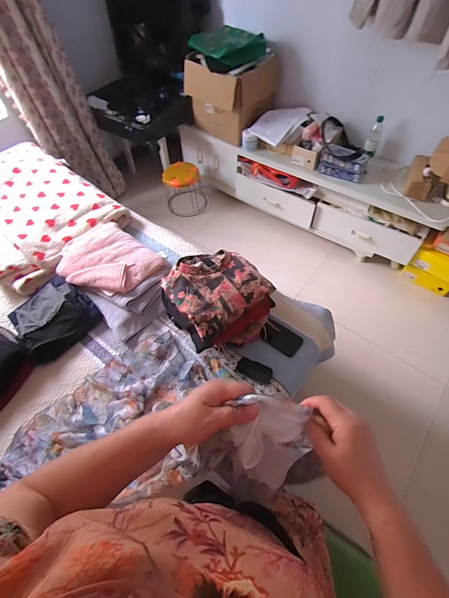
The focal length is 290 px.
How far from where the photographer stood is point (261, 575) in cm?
21.4

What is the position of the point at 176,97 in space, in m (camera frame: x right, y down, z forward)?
(-0.308, -1.289, 1.829)

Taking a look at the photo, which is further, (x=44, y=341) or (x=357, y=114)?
(x=357, y=114)

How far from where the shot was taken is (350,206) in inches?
61.28

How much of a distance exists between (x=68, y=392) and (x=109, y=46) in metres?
2.141

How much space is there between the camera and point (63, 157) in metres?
1.779

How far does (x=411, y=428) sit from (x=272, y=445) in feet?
3.957

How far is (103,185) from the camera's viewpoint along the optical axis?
2139 mm

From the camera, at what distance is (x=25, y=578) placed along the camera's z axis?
0.171m

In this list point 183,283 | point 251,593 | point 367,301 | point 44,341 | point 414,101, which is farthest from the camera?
point 367,301

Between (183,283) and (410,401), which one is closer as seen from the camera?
(183,283)

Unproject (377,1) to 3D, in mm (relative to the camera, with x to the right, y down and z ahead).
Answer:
(588, -1143, 1101)

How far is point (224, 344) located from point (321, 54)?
1.984 m

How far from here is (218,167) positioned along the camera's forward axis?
1.958 meters

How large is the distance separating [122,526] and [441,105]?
173.6 centimetres

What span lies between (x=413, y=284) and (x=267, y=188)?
39.94 inches

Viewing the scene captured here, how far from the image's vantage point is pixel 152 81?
1.794m

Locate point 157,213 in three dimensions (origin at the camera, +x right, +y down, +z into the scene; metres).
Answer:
(-0.478, -0.612, 2.049)

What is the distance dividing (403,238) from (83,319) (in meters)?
1.538

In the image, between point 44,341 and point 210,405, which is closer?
point 210,405

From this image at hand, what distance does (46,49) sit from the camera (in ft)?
5.041

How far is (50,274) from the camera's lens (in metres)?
1.093

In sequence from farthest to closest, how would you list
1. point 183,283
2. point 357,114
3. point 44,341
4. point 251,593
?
point 357,114
point 44,341
point 183,283
point 251,593
